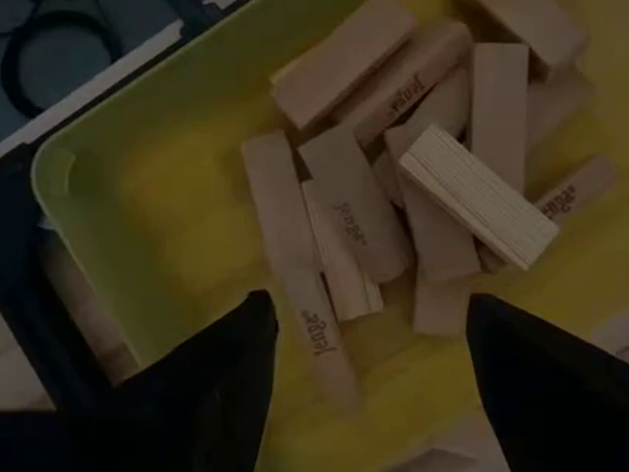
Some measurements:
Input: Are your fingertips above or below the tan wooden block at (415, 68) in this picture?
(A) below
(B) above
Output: A
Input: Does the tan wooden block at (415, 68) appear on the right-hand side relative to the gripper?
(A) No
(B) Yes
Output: B
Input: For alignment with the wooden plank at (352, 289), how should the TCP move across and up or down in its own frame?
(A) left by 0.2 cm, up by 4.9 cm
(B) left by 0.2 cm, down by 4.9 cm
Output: B
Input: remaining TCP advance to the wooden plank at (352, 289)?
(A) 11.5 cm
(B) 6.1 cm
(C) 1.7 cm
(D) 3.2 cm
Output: A
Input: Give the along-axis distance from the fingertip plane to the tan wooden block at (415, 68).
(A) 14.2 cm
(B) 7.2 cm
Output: A
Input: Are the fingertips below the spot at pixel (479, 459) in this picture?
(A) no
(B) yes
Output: A
